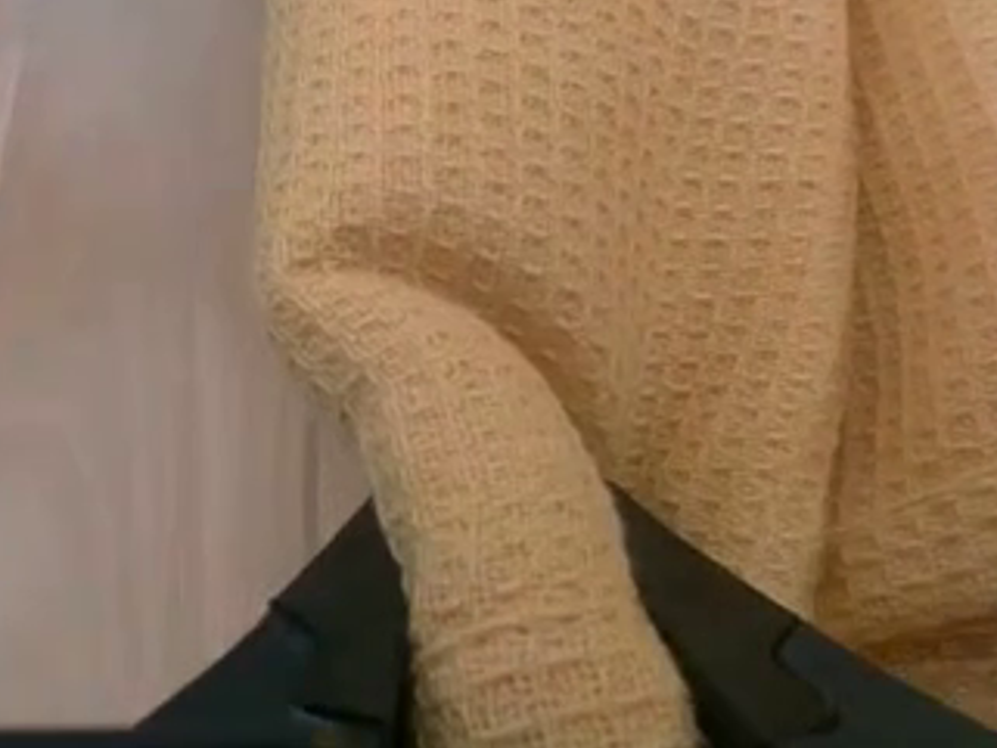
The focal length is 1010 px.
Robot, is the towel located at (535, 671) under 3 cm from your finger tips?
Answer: Nope.
